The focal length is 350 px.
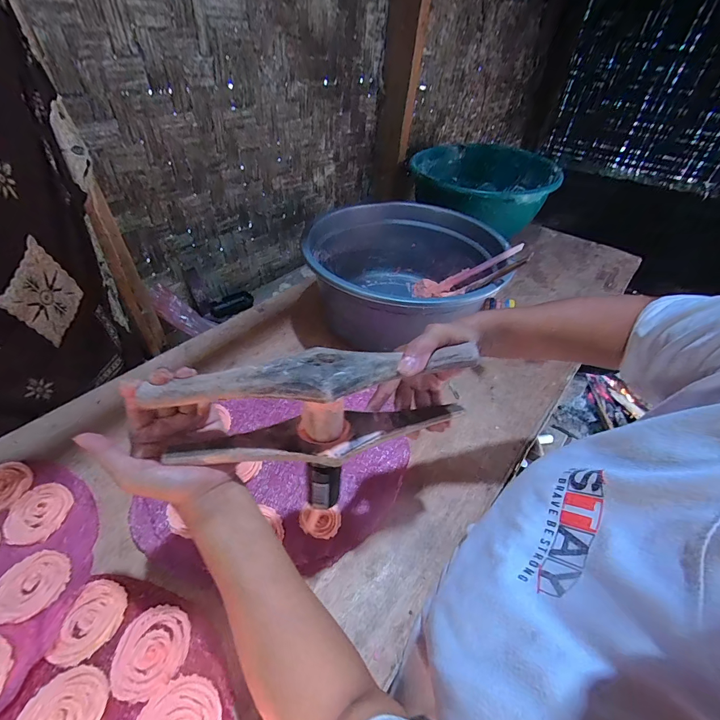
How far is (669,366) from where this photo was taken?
0.31 meters

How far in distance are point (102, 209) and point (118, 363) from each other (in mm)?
258

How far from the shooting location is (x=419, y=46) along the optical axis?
990 mm

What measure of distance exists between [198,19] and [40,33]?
0.25 meters

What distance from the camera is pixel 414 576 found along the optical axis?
0.43 meters

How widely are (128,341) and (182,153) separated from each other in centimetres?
39.2

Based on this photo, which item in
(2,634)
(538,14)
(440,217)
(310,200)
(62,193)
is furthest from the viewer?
(538,14)

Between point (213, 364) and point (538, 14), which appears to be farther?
point (538, 14)

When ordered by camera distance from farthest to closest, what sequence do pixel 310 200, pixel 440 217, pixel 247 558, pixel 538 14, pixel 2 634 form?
pixel 538 14 > pixel 310 200 > pixel 440 217 > pixel 2 634 > pixel 247 558

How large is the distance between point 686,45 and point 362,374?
70.88 inches

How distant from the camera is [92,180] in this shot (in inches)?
21.10

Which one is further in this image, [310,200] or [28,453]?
[310,200]

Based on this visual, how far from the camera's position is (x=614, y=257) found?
97.3 centimetres

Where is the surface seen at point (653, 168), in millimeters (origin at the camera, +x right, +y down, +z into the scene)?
(1205, -783, 1497)

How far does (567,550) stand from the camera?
0.825 feet

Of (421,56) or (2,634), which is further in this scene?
(421,56)

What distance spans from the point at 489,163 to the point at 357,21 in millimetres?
510

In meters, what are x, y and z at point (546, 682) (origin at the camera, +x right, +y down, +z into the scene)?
(0.093, 0.162, 0.171)

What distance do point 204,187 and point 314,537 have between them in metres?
0.74

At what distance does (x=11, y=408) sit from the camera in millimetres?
533

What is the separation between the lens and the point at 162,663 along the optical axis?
0.35 meters

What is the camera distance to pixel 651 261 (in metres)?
1.61

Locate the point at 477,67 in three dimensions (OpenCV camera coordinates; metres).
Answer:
(0.384, -0.959, 1.198)
